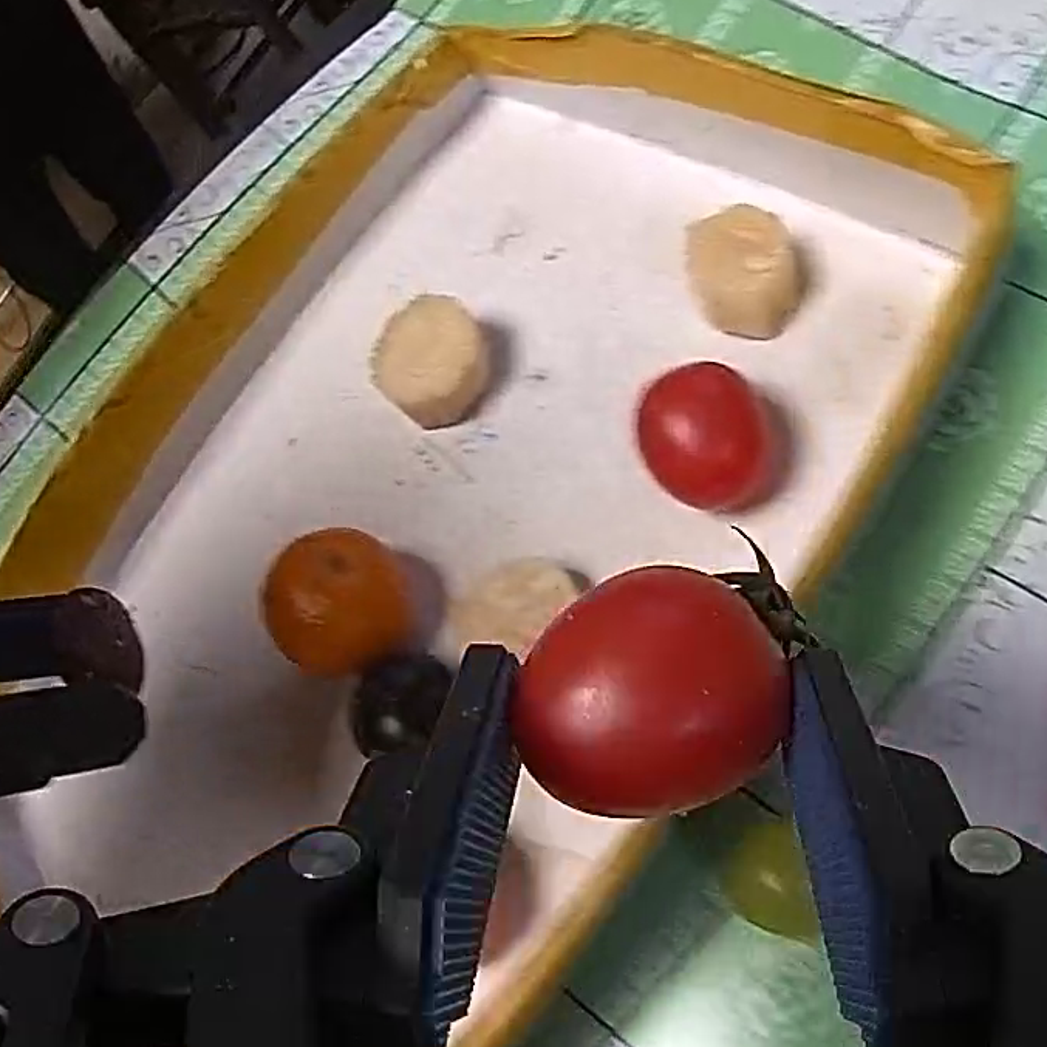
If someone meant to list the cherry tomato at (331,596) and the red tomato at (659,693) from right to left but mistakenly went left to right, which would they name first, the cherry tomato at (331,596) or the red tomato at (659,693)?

the cherry tomato

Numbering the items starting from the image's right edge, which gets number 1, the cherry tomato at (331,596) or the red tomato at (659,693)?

the red tomato

